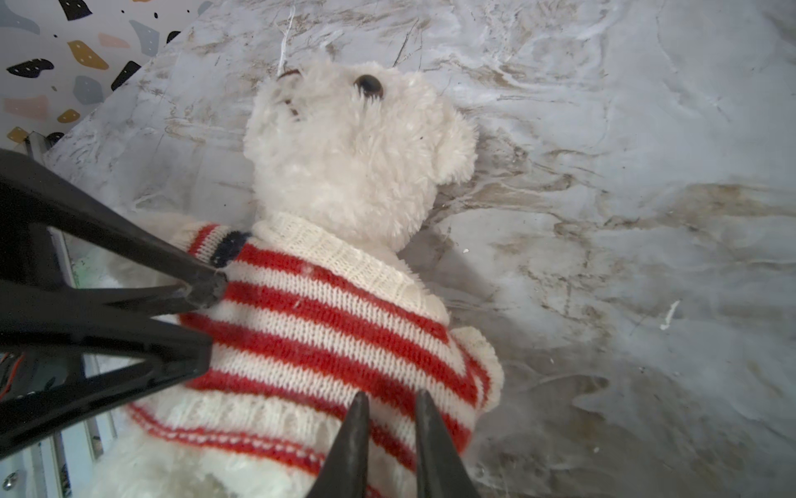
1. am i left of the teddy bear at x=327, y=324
nope
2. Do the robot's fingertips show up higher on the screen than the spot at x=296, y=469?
yep
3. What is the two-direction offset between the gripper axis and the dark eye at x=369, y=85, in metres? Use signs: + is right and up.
[-0.01, 0.09]
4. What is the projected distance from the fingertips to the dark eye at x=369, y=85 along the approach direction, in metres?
0.10
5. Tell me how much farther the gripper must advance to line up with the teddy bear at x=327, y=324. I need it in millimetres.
21
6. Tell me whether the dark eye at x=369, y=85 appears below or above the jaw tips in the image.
above
